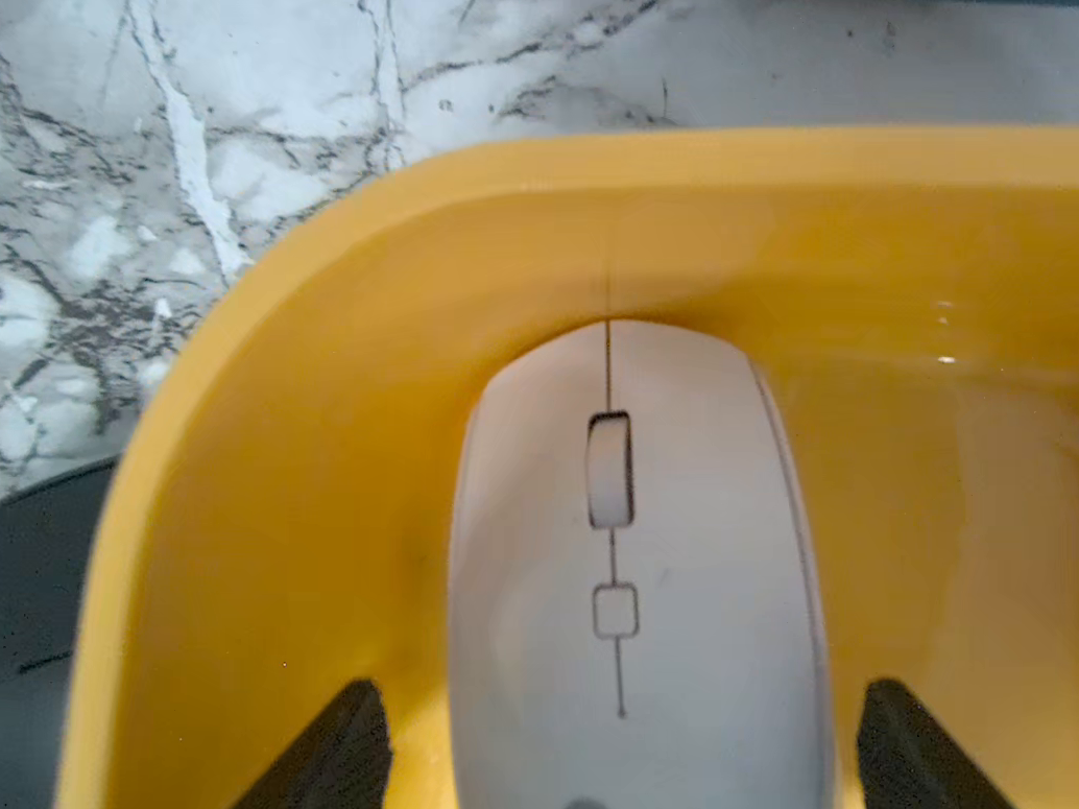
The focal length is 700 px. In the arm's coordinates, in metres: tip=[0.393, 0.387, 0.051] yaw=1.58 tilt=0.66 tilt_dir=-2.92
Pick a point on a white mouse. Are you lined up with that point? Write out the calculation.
White mouse: pixel (637, 652)
Spot straight below the gripper: (635, 736)
Error right in the image: about 0.000 m
Error up in the image: about 0.010 m
Image right, in the arm's axes = (cos(yaw), sin(yaw)) = (cos(1.58), sin(1.58)) = (-0.009, 1.000)
Image up, in the arm's axes = (-sin(yaw), cos(yaw)) = (-1.000, -0.009)
Move = error right * image right + error up * image up = 0.000 * (-0.009, 1.000) + 0.010 * (-1.000, -0.009) = (-0.010, 0.000) m
New position = tip + move = (0.393, 0.387) + (-0.010, 0.000) = (0.383, 0.387) m
Distance to move = sqrt((-0.010)^2 + 0.000^2) = 0.010 m
Lined up (within 0.02 m)? 0.010 < 0.02, so yes
